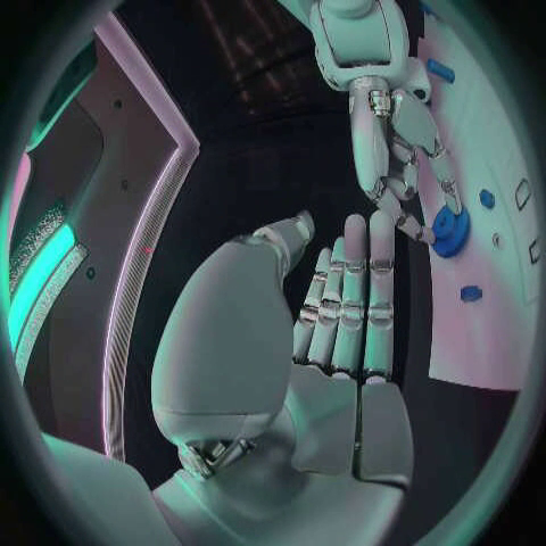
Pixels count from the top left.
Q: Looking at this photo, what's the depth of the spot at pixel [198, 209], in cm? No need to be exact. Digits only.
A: 95
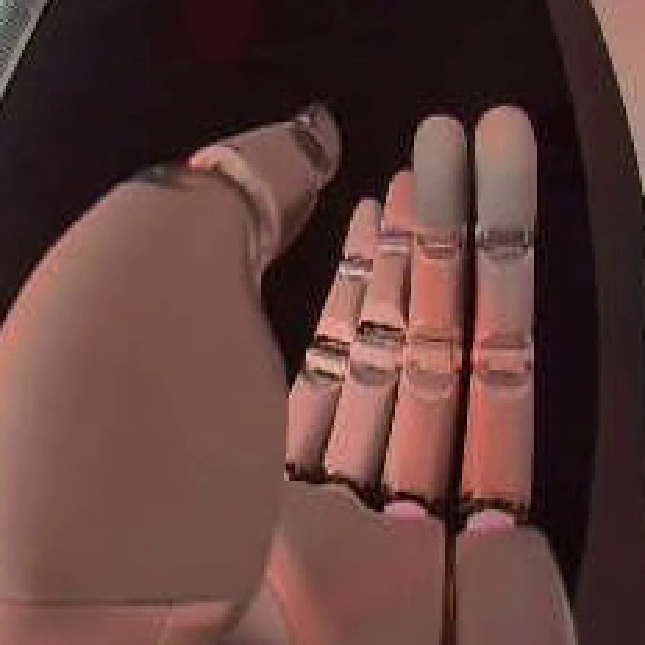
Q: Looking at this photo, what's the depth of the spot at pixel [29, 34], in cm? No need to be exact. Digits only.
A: 92
